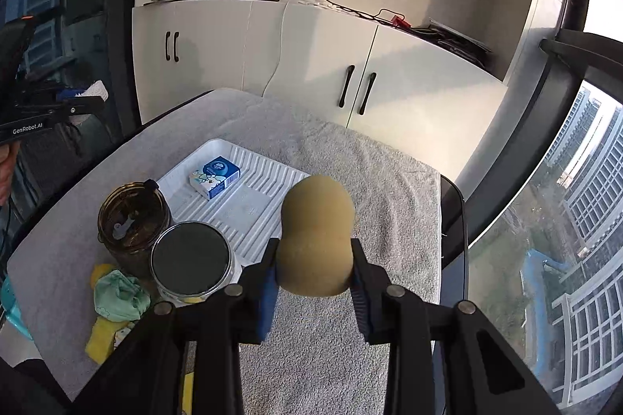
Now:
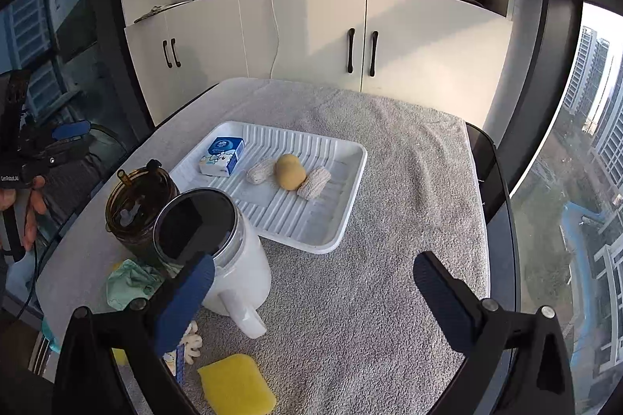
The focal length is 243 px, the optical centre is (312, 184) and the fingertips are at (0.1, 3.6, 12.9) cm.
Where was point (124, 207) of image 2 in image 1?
[116, 218]
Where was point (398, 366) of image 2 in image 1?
[348, 390]
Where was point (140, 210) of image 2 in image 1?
[132, 226]
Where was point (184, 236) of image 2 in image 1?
[180, 267]
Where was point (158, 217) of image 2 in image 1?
[155, 243]
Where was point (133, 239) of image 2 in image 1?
[124, 254]
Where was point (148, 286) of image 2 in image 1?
[134, 298]
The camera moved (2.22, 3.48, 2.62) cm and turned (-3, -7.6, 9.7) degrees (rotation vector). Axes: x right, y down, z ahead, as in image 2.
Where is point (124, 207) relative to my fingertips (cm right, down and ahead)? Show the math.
Match in image 1: (116, 218)
Lens distortion: large, but it has little effect on this depth
Without the rotation = (116, 218) rotated by (3, 7.6, -9.7) degrees = (172, 230)
Disparity in x = 172 - 124 = 48 px
Pixels from centre = 172 - 312 = -140 px
Depth = (focal length * move right - pixels from centre * move ahead) / disparity = (243 * 2.22 - (-140) * 2.62) / 48 = (539.46 - (-366.8)) / 48 = 906.26 / 48 = 18.9 cm
Right of the camera ≈ -19.0 cm
Down from the camera ≈ 2.3 cm
From the fingertips = (right, down, depth) - fingertips = (-19.0, 2.3, 18.9) - (0.1, 3.6, 12.9) = (-19.1, -1.3, 6.0) cm
Between the fingers? no
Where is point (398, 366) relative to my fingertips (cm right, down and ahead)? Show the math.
Match in image 1: (348, 390)
Lens distortion: large, but it has little effect on this depth
Without the rotation = (348, 390) rotated by (3, 7.6, -9.7) degrees = (413, 365)
Disparity in x = 413 - 398 = 15 px
Pixels from centre = 413 - 312 = 101 px
Depth = (focal length * move right - pixels from centre * move ahead) / disparity = (243 * 2.22 - 101 * 2.62) / 15 = (539.46 - 264.62) / 15 = 274.84 / 15 = 18.3 cm
Right of the camera ≈ 8.7 cm
Down from the camera ≈ 18.5 cm
From the fingertips = (right, down, depth) - fingertips = (8.7, 18.5, 18.3) - (0.1, 3.6, 12.9) = (8.6, 14.9, 5.4) cm
Between the fingers? no
